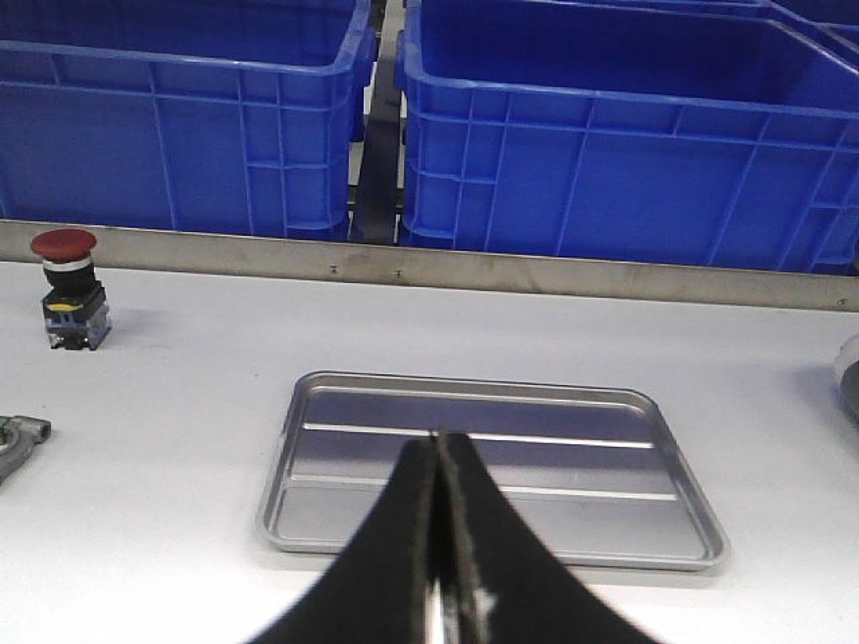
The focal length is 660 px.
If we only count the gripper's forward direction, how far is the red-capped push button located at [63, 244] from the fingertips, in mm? Around 318 mm
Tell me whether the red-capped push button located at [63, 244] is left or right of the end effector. Left
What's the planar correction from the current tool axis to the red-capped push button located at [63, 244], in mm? Left 239 mm / down 43 mm
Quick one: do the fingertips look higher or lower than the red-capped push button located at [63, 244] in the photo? Lower
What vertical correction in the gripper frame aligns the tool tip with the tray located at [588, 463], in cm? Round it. Down 15 cm
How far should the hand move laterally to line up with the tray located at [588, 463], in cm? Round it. Right 9 cm
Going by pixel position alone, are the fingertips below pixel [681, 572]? No
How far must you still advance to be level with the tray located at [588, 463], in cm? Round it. Around 24 cm
